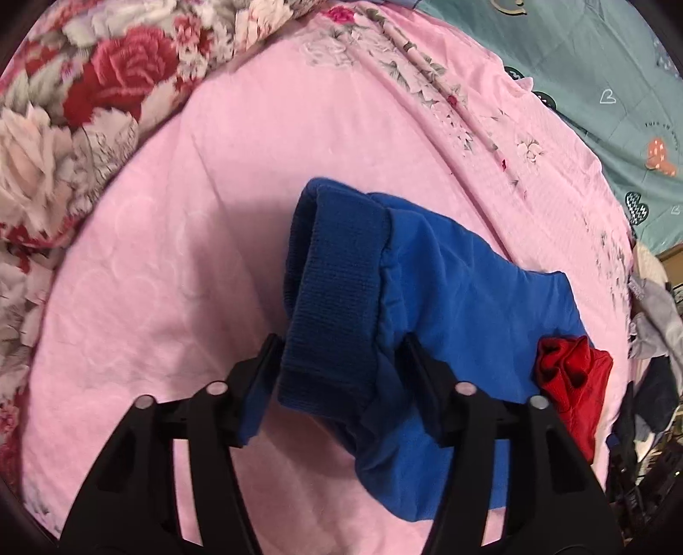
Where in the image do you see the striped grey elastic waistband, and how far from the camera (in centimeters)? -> I'd need a view that shows the striped grey elastic waistband, and this one doesn't.
Where in the image can you see a blue ribbed waistband? -> (x=337, y=290)
